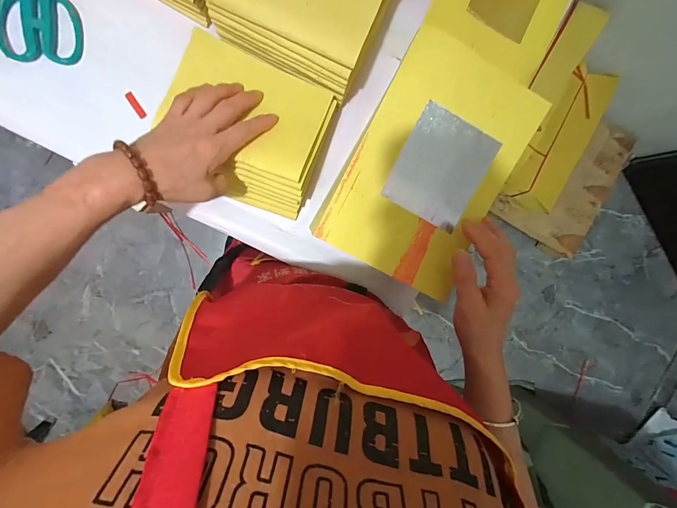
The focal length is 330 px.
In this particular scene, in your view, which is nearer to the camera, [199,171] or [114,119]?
[199,171]

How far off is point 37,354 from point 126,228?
61.9 cm

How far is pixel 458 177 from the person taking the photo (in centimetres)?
34.9

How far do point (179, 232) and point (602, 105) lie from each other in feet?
5.112

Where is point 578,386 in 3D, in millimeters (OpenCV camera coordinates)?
(1171, 649, 1609)

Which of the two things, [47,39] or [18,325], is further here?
[18,325]

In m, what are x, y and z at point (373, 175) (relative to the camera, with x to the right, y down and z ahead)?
(0.036, -0.080, 0.336)

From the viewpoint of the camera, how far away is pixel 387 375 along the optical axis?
0.687ft

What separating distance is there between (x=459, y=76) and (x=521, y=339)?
1518 mm

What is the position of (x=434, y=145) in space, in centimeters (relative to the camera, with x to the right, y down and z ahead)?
(9.9, -11.2, 34.0)

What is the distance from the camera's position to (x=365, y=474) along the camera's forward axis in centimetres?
15.9

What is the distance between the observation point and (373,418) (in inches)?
7.22

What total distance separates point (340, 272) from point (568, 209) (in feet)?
4.452

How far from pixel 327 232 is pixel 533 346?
1.596m

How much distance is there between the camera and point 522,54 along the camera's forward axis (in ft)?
1.440

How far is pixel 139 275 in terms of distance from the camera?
1.251 metres

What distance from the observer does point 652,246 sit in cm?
149.0

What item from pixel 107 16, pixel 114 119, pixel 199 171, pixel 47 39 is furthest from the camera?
pixel 114 119

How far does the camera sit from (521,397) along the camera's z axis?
62.76 inches

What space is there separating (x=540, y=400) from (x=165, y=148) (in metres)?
1.836

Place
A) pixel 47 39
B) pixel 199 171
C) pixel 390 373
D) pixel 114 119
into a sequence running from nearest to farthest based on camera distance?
pixel 390 373 < pixel 199 171 < pixel 47 39 < pixel 114 119

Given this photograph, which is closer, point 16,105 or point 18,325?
point 16,105

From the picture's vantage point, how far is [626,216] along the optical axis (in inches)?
58.77
